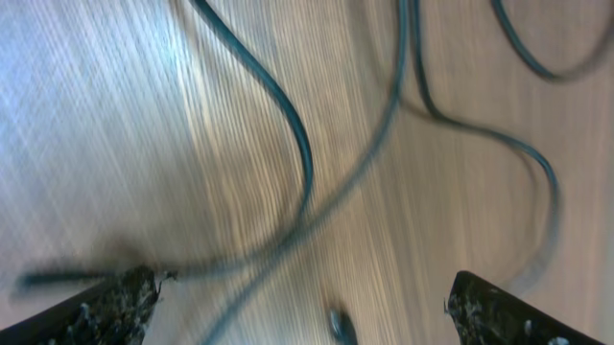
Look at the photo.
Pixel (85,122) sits 15.6 cm from the camera.
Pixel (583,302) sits 33.7 cm from the camera.
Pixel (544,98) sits 26.2 cm from the camera.
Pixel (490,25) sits 22.9 cm from the camera.
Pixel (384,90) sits 21.0 cm from the camera.
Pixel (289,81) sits 18.7 cm from the camera.
